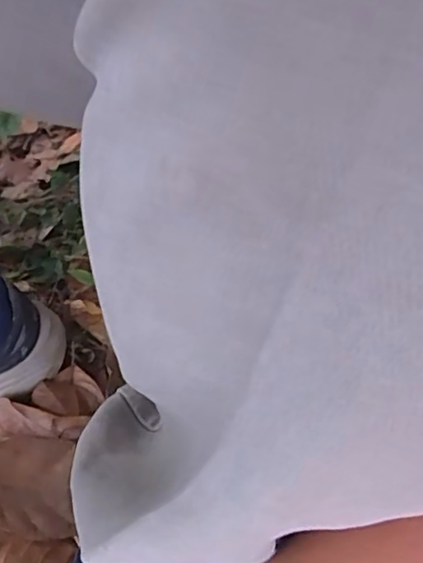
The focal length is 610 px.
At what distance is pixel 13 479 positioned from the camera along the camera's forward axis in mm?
421

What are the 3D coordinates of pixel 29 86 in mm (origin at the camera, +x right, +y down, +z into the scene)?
(-119, -125, 392)

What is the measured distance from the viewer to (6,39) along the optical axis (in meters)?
0.382

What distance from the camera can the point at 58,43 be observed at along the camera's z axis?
1.273 feet

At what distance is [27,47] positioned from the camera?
386mm

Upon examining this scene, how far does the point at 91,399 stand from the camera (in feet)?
1.671

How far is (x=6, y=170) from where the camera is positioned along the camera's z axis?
0.670m

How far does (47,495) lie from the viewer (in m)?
0.425

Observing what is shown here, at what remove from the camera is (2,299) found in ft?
1.498

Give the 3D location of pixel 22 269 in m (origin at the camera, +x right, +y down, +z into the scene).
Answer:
(-0.194, -0.011, 0.605)

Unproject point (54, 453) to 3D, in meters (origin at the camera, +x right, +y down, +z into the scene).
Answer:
(-0.120, 0.131, 0.443)

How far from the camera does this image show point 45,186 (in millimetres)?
666
